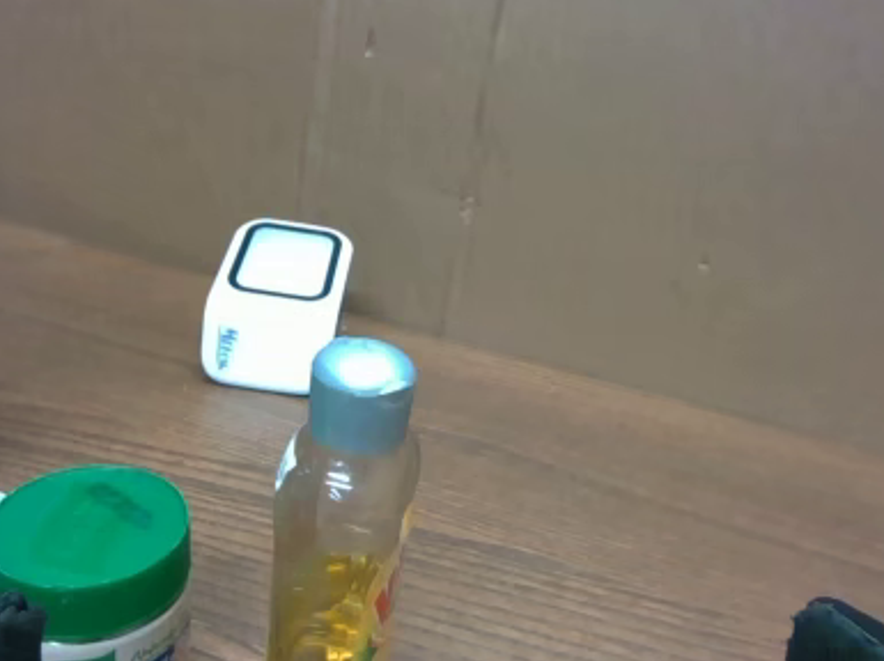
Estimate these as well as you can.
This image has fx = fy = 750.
[request] In this image, would the bottle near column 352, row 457 be right or left of the jar?
[reply] Right
[request] If the gripper travels 7 centimetres the way it's pointing, do its fingertips stop short of the point level with the jar? Return a boolean.
[reply] True
